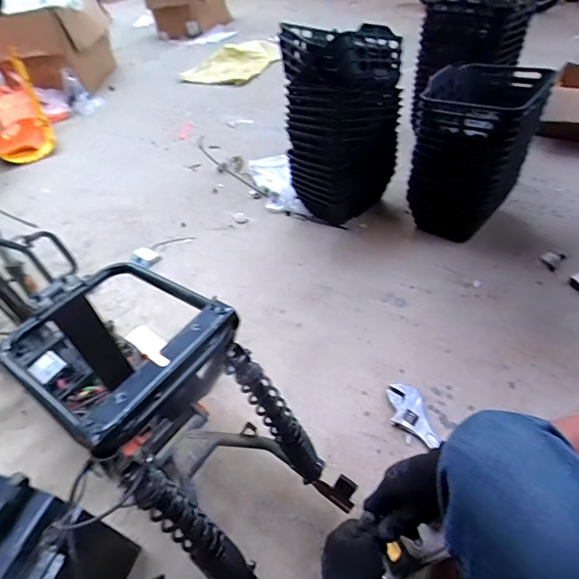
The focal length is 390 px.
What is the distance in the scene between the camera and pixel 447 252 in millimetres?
1255

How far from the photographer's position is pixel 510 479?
0.31 meters

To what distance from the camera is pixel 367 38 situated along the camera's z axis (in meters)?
1.13

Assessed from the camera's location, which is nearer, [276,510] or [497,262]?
[276,510]

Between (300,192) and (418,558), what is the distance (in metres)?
1.13

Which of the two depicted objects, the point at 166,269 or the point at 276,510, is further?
the point at 166,269

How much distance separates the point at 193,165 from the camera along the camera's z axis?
183.4 centimetres

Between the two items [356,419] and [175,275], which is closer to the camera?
[356,419]

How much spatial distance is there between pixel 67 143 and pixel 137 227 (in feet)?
3.61

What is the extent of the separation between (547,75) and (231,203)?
3.747 ft

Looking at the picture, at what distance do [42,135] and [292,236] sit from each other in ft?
5.61

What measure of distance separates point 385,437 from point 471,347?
347 millimetres

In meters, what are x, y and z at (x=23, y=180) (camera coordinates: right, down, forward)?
(-1.255, -0.515, 1.844)

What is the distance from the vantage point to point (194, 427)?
0.76 metres

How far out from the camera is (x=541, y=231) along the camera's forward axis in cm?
134.6

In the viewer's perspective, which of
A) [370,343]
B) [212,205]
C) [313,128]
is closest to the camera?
[370,343]

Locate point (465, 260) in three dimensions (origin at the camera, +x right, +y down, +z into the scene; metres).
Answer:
(0.548, -0.090, 1.218)

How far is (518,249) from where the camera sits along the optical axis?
124.9 centimetres

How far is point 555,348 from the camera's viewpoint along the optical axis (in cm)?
95.9

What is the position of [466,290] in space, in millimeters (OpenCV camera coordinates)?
(514, 4, 1136)

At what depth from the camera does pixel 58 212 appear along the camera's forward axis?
63.37 inches

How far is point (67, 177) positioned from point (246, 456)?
66.20 inches

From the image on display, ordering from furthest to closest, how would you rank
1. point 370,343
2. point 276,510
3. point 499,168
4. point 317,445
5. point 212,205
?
1. point 212,205
2. point 499,168
3. point 370,343
4. point 317,445
5. point 276,510
